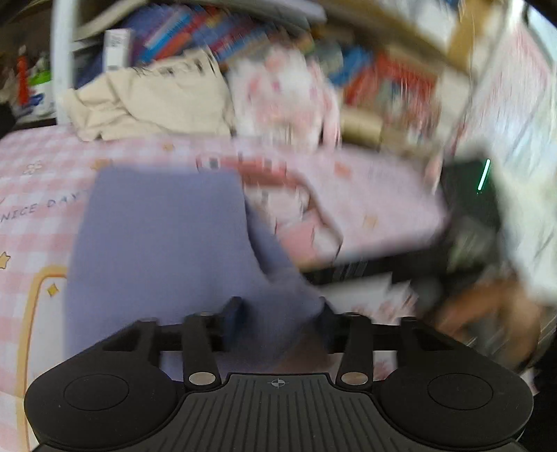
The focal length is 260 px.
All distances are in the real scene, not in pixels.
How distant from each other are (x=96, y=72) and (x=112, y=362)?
59.3cm

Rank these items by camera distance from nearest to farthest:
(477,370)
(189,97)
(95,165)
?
1. (477,370)
2. (95,165)
3. (189,97)

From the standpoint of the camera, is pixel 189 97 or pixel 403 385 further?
pixel 189 97

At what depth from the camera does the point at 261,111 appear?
402 mm

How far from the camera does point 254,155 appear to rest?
0.43 meters

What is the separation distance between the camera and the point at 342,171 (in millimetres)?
487

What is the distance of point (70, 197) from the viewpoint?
0.844ft

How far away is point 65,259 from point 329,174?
0.43 metres

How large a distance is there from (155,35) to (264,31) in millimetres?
221

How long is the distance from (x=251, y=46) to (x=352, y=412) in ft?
1.88

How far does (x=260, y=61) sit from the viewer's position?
0.45 m

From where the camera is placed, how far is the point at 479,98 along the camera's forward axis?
0.46 meters

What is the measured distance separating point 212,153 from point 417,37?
48.9cm

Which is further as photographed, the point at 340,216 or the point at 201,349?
the point at 340,216

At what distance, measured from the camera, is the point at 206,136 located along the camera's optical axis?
1.355ft

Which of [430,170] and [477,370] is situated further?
[430,170]

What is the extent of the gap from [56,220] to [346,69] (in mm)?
614

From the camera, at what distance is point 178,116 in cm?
39.3

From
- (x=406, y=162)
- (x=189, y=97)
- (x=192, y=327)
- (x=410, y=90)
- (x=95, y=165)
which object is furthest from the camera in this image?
(x=406, y=162)

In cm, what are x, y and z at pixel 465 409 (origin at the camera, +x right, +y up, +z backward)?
(4.4, -4.0, -3.9)

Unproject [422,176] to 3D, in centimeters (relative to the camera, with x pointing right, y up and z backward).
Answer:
(35.8, 16.0, -56.9)

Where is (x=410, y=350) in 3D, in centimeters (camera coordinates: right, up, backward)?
(4.1, -3.5, -6.8)

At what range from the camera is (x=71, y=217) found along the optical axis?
0.24 m
